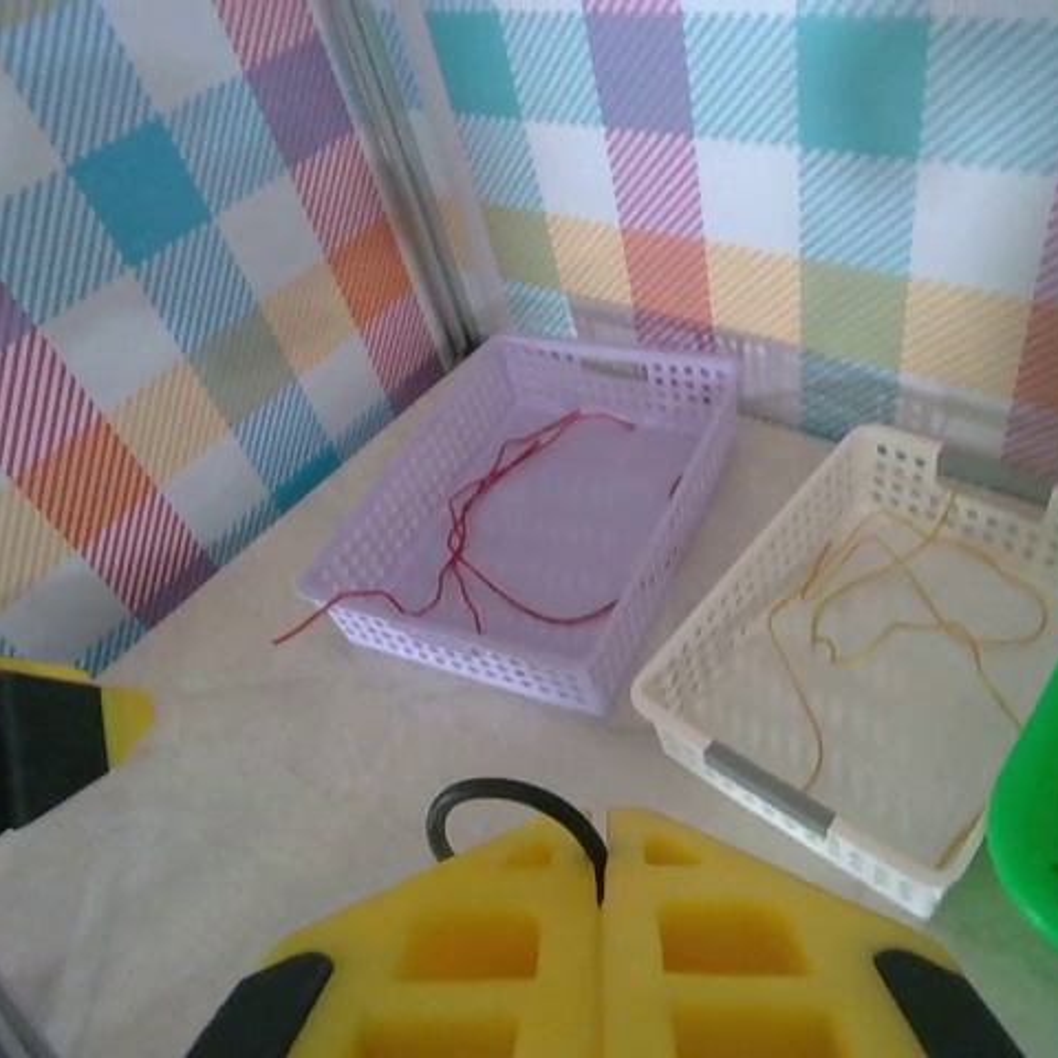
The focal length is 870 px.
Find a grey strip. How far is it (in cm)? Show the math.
Pixel: (719, 759)
Endpoints: (709, 750), (830, 825)
Apparent size = √((830 - 709)² + (825 - 750)²) = 142 px
Physical size ≈ 7.7 cm
Distance = focal length × physical size / apparent size = 870 × 7.7 / 142 = 47.2 cm
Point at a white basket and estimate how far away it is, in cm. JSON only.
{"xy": [915, 728], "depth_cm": 56.6}
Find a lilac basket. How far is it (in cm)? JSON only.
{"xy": [587, 527], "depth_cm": 74.9}
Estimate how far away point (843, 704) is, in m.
0.589
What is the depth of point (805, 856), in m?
0.530
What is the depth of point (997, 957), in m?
0.470
